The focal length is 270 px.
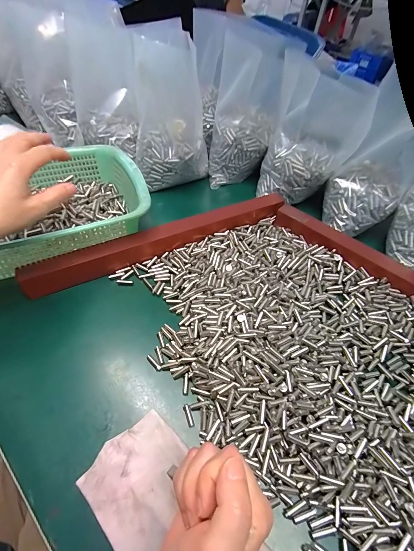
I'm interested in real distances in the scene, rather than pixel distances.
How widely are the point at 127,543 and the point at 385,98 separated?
55.1 centimetres

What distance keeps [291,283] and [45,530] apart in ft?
1.142

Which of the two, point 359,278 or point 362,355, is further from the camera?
point 359,278

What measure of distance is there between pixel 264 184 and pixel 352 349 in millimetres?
312

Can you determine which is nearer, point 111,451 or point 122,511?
point 122,511

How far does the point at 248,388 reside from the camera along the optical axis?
27.6 cm

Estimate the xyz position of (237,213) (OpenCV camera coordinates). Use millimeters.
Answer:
(48, -97, 430)

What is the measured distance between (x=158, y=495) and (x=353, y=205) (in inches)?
17.03

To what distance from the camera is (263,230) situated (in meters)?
0.449

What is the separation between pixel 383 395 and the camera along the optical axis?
292mm

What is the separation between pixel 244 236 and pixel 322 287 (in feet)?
0.462

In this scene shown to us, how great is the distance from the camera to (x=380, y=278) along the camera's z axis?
374 mm

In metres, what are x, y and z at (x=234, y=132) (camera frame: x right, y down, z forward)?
(0.048, -0.254, 0.486)

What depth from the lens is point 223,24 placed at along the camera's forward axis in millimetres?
438

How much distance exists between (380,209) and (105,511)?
484mm

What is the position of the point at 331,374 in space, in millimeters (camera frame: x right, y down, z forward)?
(135, 108, 299)

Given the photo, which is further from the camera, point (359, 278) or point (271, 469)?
point (359, 278)

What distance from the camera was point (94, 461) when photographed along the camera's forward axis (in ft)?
0.808

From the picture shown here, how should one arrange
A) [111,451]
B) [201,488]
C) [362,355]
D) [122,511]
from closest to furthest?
[201,488]
[122,511]
[111,451]
[362,355]

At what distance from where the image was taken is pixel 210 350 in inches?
11.82

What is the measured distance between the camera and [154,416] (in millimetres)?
273

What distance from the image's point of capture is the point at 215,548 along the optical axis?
141mm

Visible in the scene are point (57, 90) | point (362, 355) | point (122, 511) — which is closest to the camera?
point (122, 511)
